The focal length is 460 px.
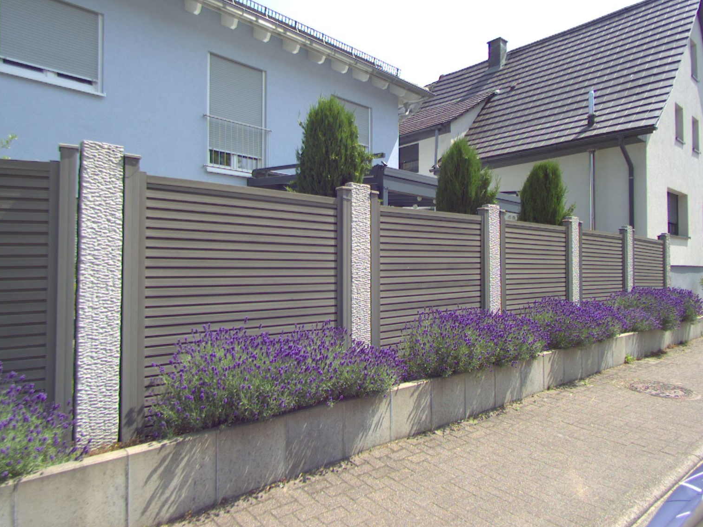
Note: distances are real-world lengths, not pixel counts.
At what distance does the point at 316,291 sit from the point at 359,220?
0.80 metres

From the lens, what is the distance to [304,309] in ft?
13.0

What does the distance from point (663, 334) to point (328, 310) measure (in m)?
6.71

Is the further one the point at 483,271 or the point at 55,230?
the point at 483,271

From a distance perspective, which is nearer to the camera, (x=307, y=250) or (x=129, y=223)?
(x=129, y=223)

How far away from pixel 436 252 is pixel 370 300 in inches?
44.8

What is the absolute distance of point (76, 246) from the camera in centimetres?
280

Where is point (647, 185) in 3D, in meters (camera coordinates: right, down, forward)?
(7.14, -1.82, 11.57)

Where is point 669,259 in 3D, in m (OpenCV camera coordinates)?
(8.18, -0.10, 12.41)

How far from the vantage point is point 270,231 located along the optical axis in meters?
3.77

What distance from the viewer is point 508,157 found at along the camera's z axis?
13395 millimetres

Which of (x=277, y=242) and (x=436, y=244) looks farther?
(x=436, y=244)

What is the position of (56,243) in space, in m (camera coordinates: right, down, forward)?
(-1.82, -0.12, 2.74)

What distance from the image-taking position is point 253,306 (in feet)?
12.0

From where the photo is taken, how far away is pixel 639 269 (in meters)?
9.18

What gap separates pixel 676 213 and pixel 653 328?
8.06 m

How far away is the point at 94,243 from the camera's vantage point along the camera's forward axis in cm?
287

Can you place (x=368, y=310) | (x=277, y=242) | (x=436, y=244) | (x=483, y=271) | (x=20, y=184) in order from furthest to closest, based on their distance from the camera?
(x=483, y=271) → (x=436, y=244) → (x=368, y=310) → (x=277, y=242) → (x=20, y=184)

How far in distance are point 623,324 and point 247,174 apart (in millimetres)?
7133

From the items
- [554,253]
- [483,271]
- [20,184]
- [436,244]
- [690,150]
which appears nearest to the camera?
[20,184]

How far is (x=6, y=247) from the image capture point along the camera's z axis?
2.63m

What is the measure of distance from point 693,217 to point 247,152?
42.6ft

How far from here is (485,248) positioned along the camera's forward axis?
5.83m
